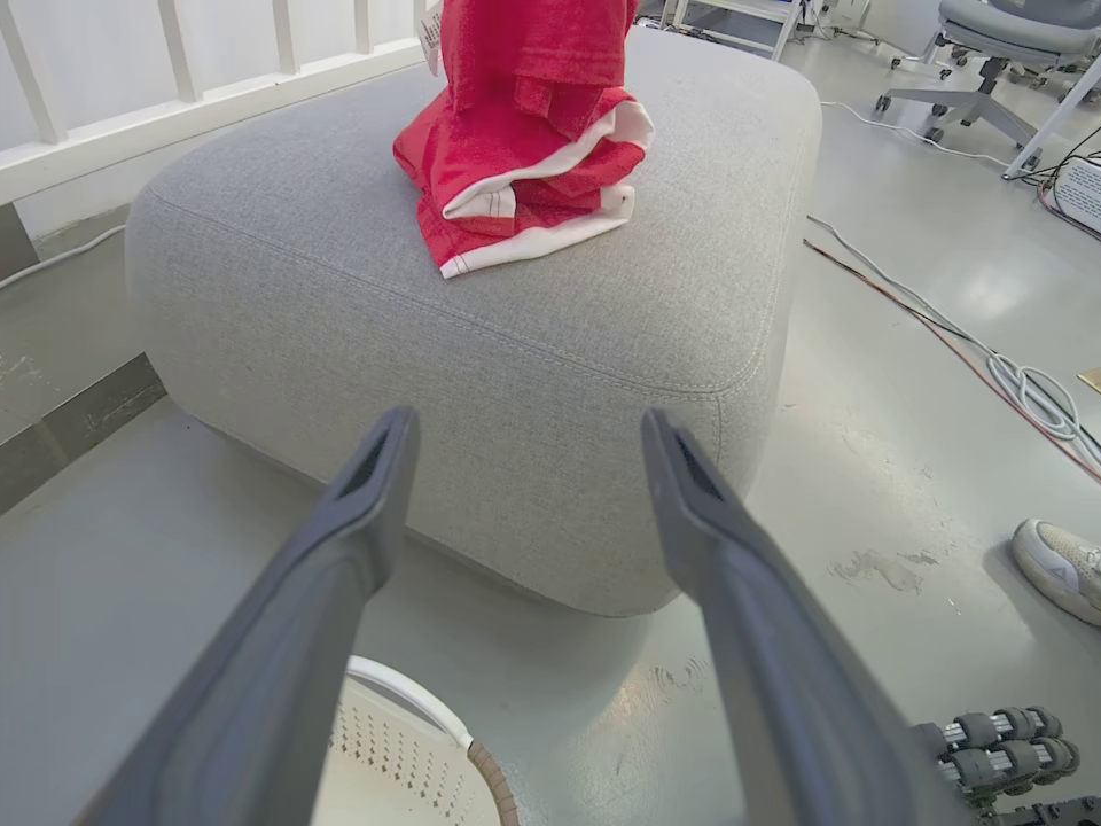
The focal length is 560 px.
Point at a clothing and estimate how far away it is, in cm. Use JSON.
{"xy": [523, 150], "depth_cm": 36.2}
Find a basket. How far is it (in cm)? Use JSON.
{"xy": [421, 746], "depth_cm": 37.8}
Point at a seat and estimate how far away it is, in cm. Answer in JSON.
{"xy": [487, 345], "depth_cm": 36.0}
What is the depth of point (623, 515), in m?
0.37
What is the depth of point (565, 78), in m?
0.33
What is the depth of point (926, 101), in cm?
222.8
